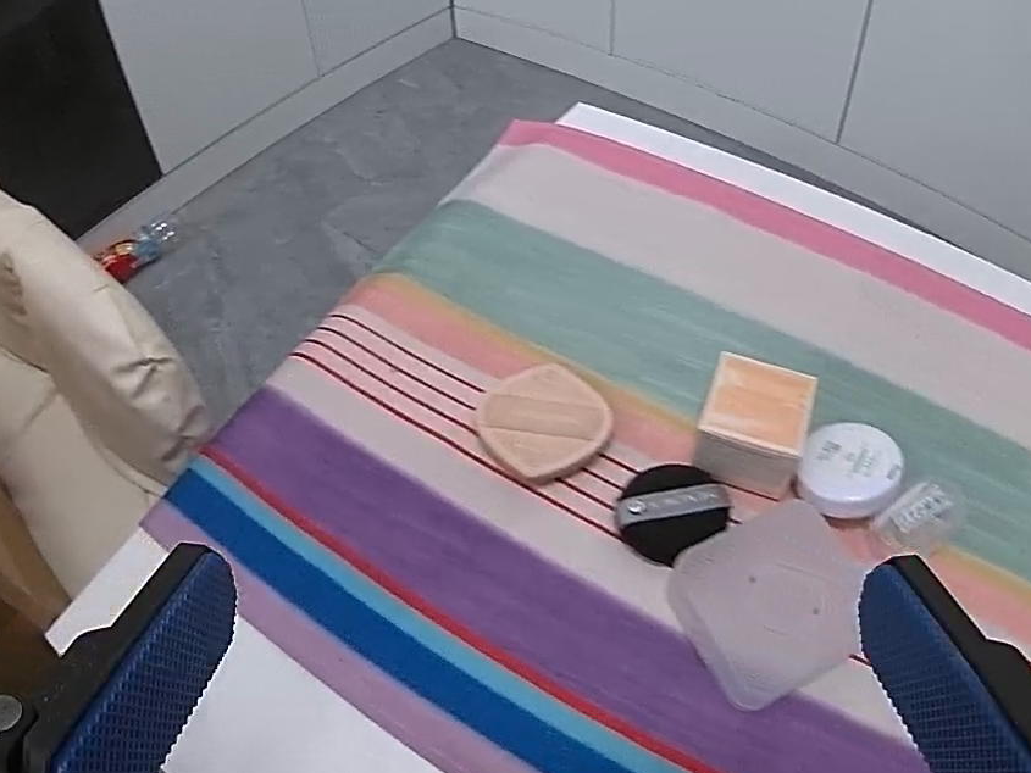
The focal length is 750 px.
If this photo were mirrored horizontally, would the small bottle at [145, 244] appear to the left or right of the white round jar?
right
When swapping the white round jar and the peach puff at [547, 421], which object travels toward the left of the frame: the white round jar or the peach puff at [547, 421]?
the white round jar
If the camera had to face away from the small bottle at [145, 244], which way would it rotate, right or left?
right
